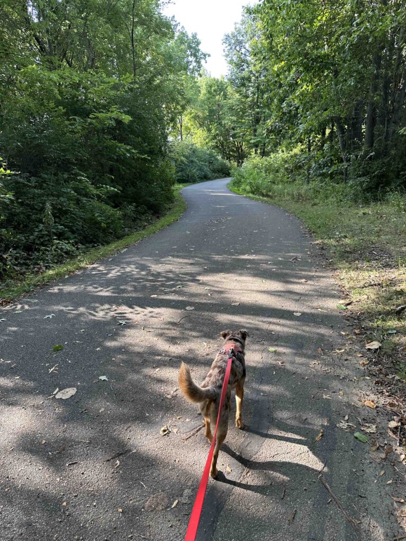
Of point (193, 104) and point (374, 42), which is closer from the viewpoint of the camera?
point (374, 42)

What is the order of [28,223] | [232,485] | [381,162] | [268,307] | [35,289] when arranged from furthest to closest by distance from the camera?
1. [381,162]
2. [28,223]
3. [35,289]
4. [268,307]
5. [232,485]

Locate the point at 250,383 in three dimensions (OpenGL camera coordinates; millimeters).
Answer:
(489, -1167, -3123)

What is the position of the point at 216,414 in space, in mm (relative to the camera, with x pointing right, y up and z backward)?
(98, -1048, -2197)

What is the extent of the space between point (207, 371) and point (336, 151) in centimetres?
1911

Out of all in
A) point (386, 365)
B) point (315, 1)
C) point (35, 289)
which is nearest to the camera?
point (386, 365)

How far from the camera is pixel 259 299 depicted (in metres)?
5.11

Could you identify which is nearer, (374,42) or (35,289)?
(35,289)

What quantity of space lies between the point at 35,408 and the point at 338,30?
11918 millimetres

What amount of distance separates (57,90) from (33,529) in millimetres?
12054

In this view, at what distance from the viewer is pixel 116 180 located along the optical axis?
1353 cm

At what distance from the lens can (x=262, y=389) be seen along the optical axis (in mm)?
3031

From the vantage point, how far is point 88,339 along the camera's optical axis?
13.4ft

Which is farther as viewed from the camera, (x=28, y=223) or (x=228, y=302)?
(x=28, y=223)

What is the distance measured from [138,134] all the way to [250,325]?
41.1 feet

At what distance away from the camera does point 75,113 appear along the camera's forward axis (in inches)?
458

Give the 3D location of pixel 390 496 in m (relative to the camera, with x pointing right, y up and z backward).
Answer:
(1.23, -1.48, -1.97)

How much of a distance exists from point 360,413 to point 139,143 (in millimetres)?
14133

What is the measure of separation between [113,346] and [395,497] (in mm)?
3116

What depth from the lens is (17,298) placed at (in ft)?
18.4

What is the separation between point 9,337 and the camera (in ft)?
13.8

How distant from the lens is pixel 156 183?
52.0 ft

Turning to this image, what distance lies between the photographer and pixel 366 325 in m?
3.97
